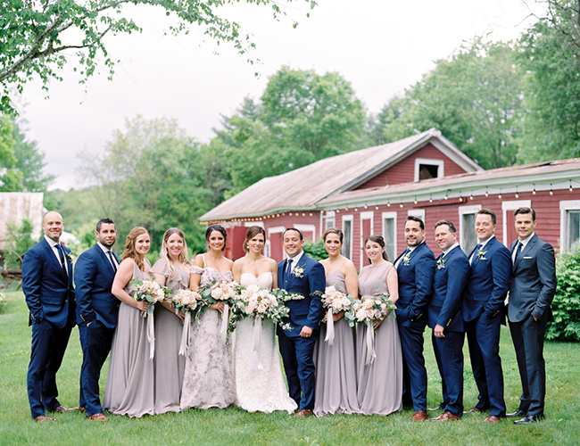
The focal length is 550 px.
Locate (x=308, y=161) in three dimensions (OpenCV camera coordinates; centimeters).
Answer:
(148, -496, 4488)

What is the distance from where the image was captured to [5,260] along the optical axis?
25.3m

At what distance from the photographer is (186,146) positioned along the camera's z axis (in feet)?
177

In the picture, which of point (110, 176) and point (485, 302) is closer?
point (485, 302)

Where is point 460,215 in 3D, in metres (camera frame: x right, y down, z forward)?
(4.56, -0.20, 14.74)

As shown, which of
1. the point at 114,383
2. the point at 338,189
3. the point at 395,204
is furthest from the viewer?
the point at 338,189

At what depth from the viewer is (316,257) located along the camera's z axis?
19500mm

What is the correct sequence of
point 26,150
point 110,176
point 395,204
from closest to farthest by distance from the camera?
point 395,204 → point 110,176 → point 26,150

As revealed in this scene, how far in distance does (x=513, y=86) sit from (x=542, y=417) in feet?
135

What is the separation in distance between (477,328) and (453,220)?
9.71 meters

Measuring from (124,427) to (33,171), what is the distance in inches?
2557

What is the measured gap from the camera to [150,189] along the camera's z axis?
49.2m

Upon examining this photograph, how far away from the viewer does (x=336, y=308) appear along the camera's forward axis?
5918mm

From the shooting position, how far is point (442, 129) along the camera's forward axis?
39.0m

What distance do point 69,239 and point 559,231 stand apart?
28516 millimetres

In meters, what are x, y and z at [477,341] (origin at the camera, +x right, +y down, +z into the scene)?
(1.94, 1.22, 5.72)

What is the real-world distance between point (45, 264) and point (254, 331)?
2349 millimetres

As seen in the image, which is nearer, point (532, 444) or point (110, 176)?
point (532, 444)

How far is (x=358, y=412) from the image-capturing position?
6.00 m

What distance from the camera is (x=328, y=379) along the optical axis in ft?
20.1

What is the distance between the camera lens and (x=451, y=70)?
43.5 meters

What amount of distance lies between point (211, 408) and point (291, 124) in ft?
130
